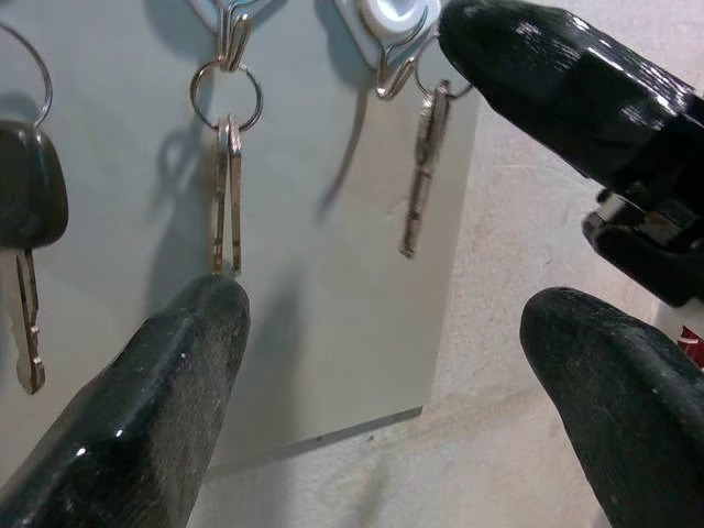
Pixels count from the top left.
quick check: point x=425, y=47 or point x=158, y=316 closer to cam?
Point x=158, y=316
How far from the camera would you say point x=342, y=273 is? A rough figure will do. Don't use digits.
Twenty centimetres
Which is farther away in this picture, point x=669, y=185 or point x=542, y=430?
Point x=542, y=430
State how much farther from the camera point x=186, y=218 is than point x=613, y=465. A rough figure will do. Don't use digits.
Nine centimetres
